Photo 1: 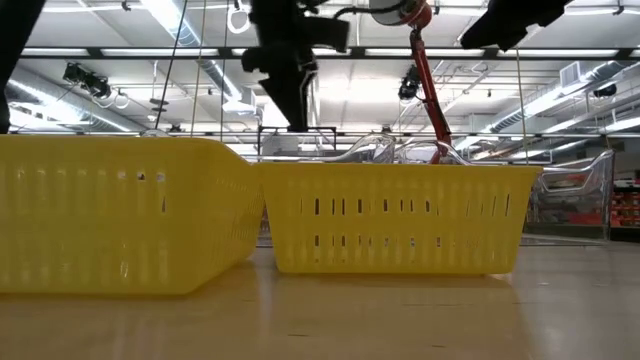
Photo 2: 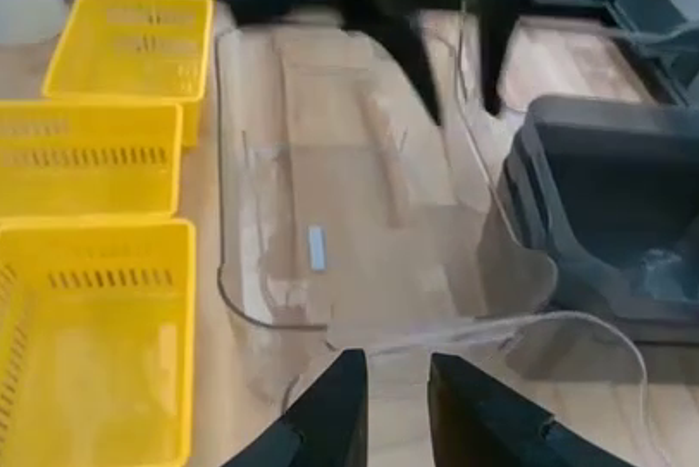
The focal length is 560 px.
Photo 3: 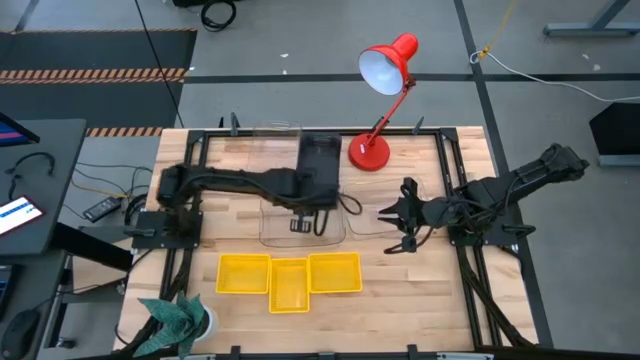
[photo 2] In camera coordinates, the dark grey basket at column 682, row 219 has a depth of 42.6 cm.
